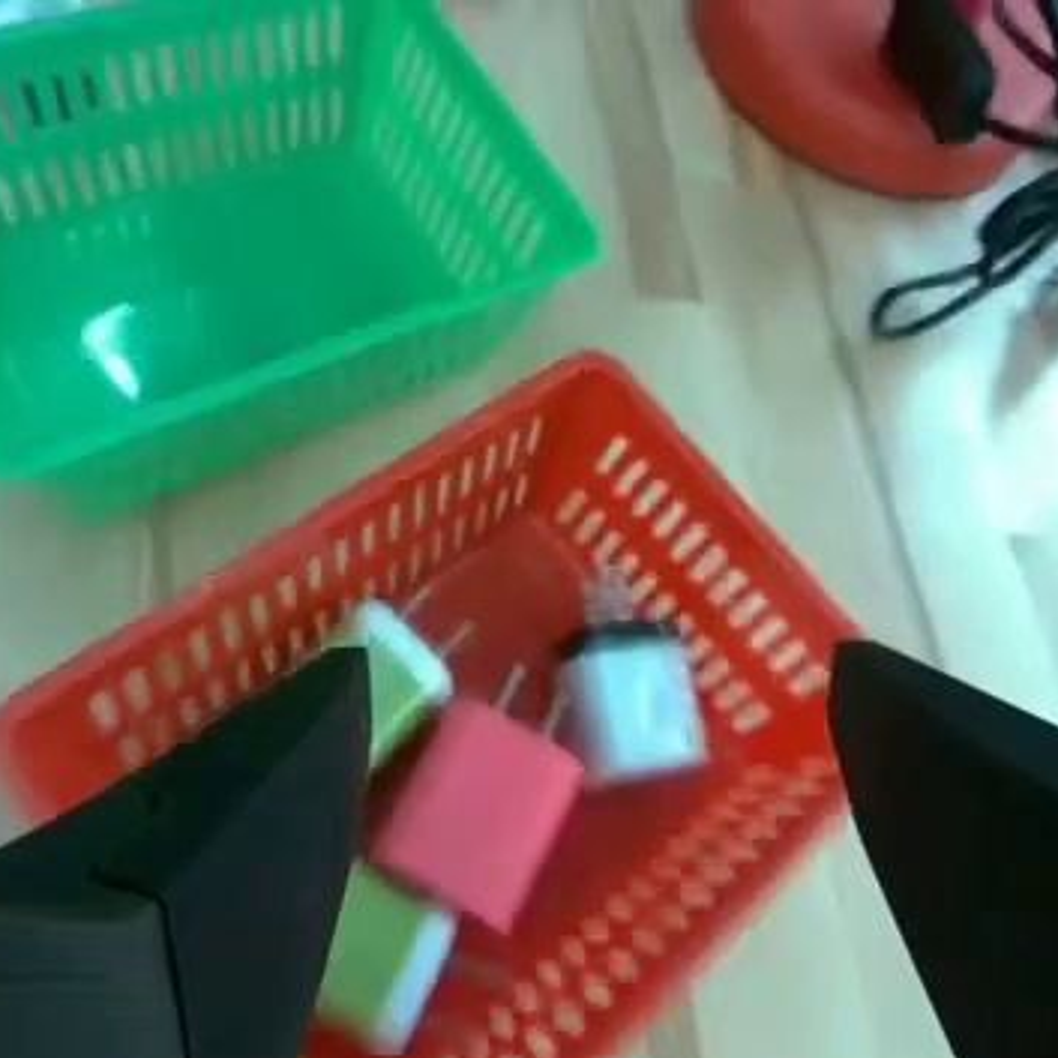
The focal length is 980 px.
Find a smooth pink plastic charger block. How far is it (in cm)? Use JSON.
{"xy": [472, 825], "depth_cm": 20.4}
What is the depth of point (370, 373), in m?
0.237
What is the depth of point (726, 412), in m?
0.306
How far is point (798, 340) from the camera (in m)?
0.322
